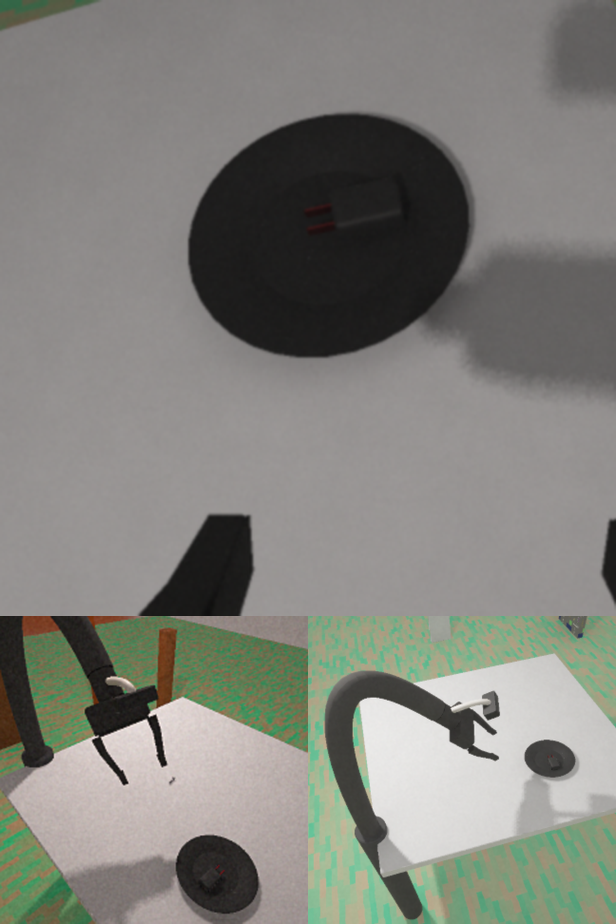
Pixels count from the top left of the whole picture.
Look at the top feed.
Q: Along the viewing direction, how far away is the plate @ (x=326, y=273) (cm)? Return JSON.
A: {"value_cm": 34.2}
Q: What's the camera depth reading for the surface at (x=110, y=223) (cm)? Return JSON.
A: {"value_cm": 40.2}
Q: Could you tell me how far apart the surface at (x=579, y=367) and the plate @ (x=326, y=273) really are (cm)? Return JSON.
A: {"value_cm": 14.5}
